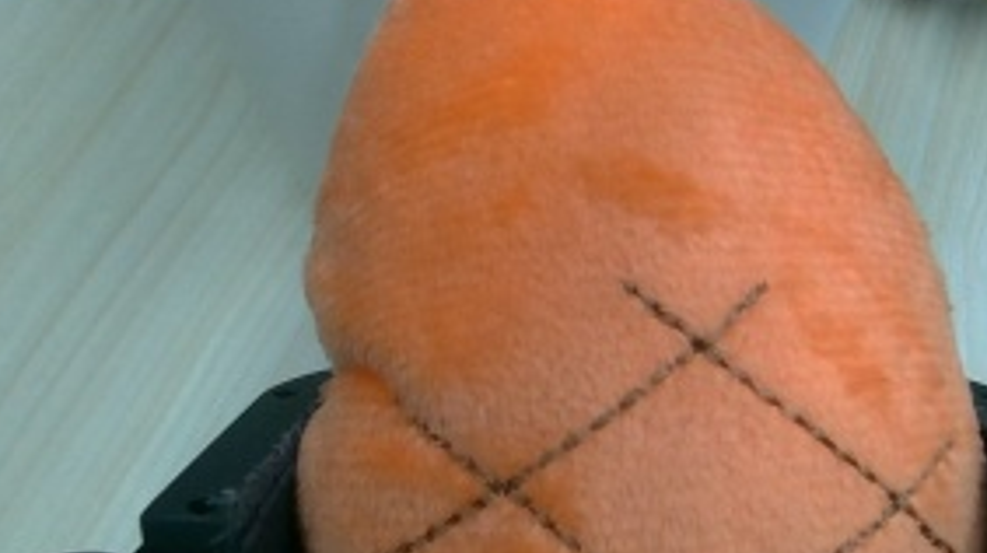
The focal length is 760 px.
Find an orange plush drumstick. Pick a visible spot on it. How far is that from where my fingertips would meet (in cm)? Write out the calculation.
Where the fingertips would meet: at (625, 418), depth ≈ 11.4 cm
Orange plush drumstick: at (645, 523), depth ≈ 6.1 cm
Ahead = object depth - fingertip depth = 6.1 - 11.4 = -5.3 cm
Right of the fingertips ≈ -0.3 cm
Down from the fingertips ≈ 0.5 cm
Total distance = √(ahead² + right² + down²) = √((-5.3)² + (-0.3)² + 0.5²) = 5.3 cm
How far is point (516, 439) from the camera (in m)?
0.062
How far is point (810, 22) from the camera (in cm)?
19.7
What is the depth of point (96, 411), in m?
0.250
